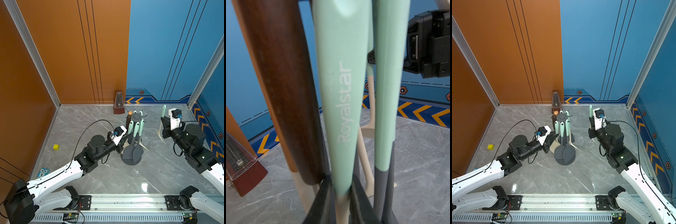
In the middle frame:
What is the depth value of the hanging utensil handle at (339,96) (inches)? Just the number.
2.0
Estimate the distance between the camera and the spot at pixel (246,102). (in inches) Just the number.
19.4
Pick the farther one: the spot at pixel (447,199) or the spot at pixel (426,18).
spot at pixel (447,199)
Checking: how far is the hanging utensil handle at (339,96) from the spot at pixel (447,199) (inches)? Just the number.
17.5
